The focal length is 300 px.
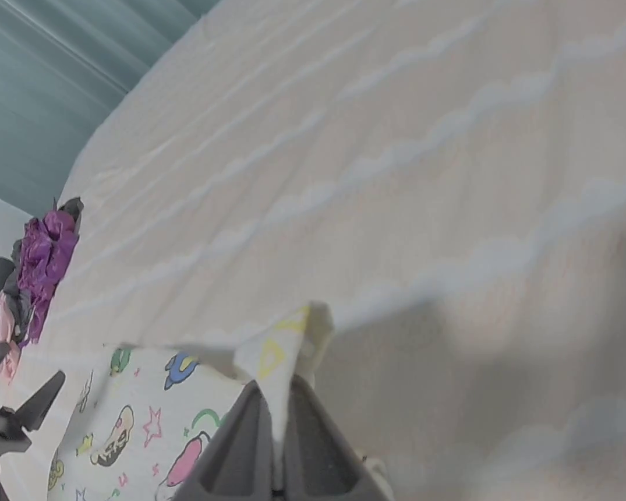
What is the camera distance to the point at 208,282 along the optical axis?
0.219 m

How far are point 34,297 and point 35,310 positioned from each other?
3.8 cm

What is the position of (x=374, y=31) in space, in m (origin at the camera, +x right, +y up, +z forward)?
(0.060, 0.189, 0.224)

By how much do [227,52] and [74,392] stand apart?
1.843 ft

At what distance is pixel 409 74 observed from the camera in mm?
183

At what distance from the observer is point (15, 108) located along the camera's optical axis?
43.69 inches

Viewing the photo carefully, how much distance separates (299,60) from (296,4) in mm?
176

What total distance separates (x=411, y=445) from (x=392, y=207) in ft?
0.366

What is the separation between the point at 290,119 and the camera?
0.795ft

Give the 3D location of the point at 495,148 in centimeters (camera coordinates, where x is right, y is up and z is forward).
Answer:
(9.2, 4.8, 13.5)

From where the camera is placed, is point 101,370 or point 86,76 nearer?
point 101,370

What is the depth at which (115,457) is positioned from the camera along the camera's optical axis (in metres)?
0.140

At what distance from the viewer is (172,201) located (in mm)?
309

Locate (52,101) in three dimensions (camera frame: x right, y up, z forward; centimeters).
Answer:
(-143.6, 81.8, 116.6)

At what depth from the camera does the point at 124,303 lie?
0.285m

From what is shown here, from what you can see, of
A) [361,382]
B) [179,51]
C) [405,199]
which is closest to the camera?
[361,382]

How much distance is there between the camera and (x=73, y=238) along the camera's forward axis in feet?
1.727

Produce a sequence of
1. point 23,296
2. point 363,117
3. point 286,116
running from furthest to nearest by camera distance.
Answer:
point 23,296 > point 286,116 > point 363,117

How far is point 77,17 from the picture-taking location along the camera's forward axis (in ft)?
2.866

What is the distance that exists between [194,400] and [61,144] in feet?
6.921

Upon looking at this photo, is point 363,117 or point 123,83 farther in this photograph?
point 123,83

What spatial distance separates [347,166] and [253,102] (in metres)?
0.176
